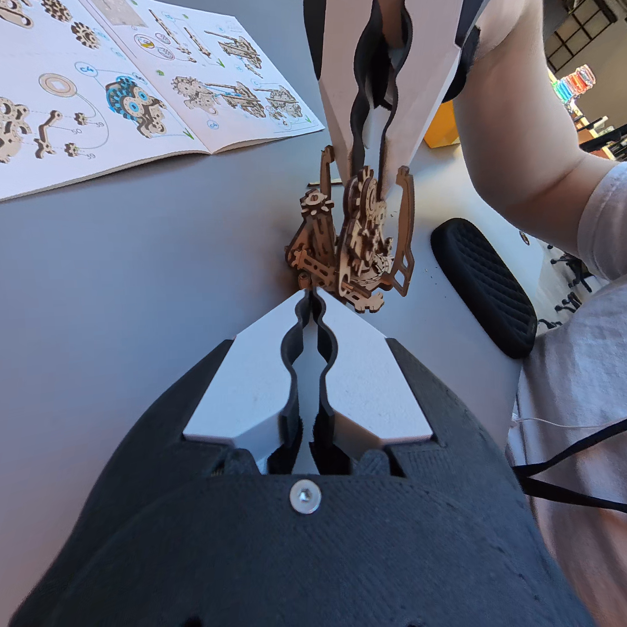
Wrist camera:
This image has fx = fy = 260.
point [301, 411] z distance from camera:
15.0cm
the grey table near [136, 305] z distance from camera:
12.6cm
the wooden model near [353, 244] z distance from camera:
12.3cm
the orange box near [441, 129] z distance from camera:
41.2cm
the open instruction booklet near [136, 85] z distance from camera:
16.8cm
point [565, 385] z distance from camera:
25.6cm
